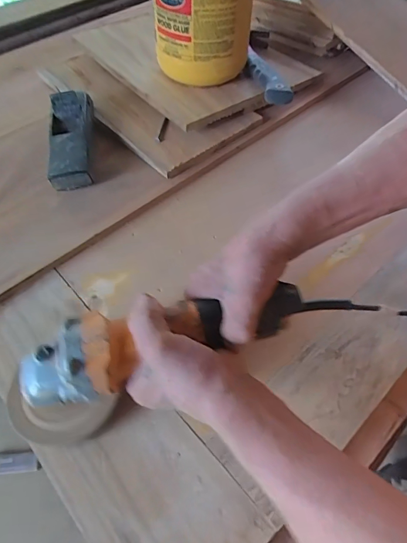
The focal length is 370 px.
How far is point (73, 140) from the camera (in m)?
0.549
